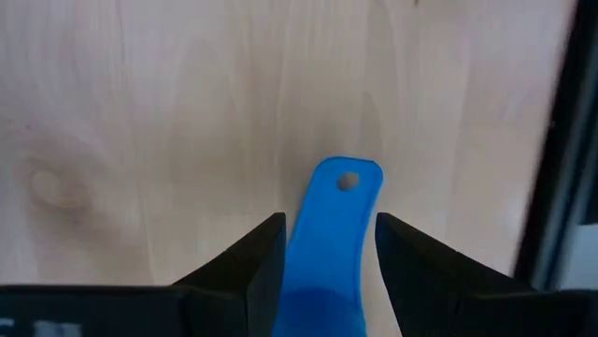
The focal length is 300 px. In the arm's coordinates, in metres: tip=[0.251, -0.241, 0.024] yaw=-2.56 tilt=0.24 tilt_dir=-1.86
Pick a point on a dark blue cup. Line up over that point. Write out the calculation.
Dark blue cup: at (332, 242)
Going straight down, the gripper lands at: (314, 203)
Error right in the image ≈ 0.008 m
Error up in the image ≈ -0.020 m
Image right, in the arm's axes = (cos(yaw), sin(yaw)) = (cos(-2.56), sin(-2.56)) = (-0.836, -0.549)
Image up, in the arm's axes = (-sin(yaw), cos(yaw)) = (0.549, -0.836)
Move = error right × image right + error up × image up = 0.008 × (-0.836, -0.549) + (-0.020) × (0.549, -0.836) = (-0.018, 0.012) m
Goal = tip + move = (0.251, -0.241) + (-0.018, 0.012) = (0.233, -0.229) m
Distance to move = √((-0.018)² + 0.012²) = 0.022 m
Lined up already (within 0.02 m)? 0.022 ≥ 0.02, so no
